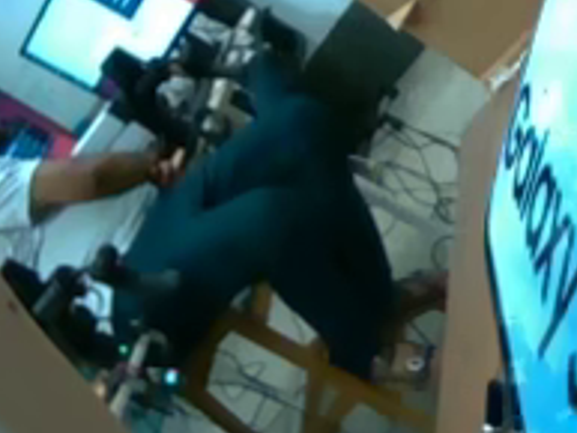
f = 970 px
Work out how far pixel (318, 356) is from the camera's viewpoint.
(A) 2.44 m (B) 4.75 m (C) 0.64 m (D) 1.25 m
(A)

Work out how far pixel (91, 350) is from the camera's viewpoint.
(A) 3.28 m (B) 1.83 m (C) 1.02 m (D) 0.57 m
(B)

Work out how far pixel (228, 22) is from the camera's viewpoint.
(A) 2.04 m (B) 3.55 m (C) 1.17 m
(B)

